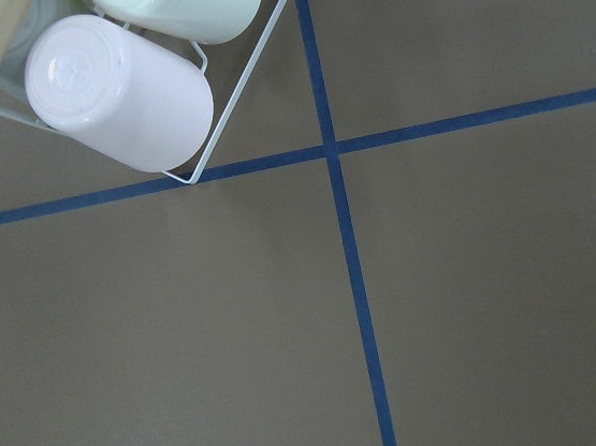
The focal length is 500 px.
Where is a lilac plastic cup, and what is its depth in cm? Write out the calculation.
Location: (119, 94)
Edges: (31, 50), (205, 136)
Span in the image = √((205 - 31)² + (136 - 50)²) = 194 px
Real span ≈ 10.0 cm
Depth = focal length × real span / span in the image = 500 × 10.0 / 194 = 25.8 cm
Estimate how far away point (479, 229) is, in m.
0.38
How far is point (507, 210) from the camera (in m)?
0.38
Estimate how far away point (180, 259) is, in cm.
39.3
